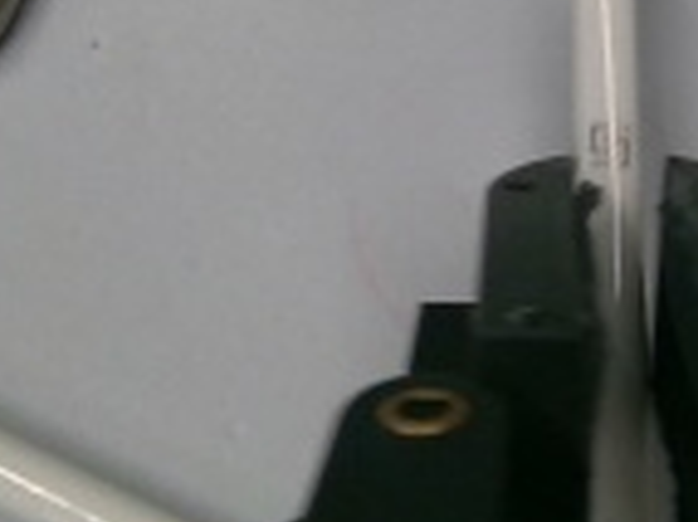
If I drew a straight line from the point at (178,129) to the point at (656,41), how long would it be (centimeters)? 6.1 centimeters
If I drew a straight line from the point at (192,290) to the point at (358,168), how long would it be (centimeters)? 2.4 centimeters
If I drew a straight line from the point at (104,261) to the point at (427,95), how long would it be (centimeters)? 4.3 centimeters
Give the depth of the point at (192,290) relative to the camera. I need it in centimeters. 12.7 centimeters
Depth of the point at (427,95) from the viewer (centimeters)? 13.1 centimeters
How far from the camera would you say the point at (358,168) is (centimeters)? 12.9 centimeters
